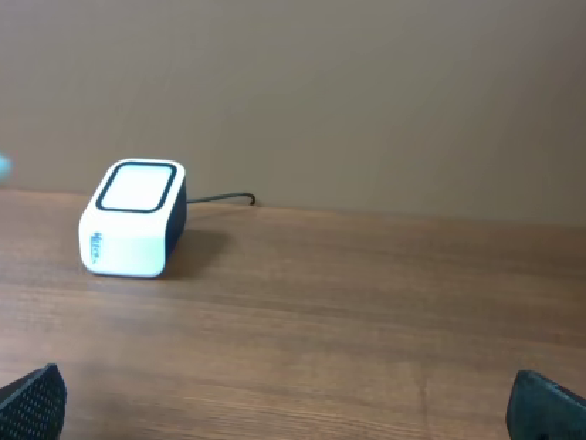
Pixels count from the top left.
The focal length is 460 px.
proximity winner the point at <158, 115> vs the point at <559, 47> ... the point at <559, 47>
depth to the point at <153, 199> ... 0.470 meters
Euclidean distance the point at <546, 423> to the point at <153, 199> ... 0.435 meters
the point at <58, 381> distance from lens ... 0.093 meters
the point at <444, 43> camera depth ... 0.534 meters
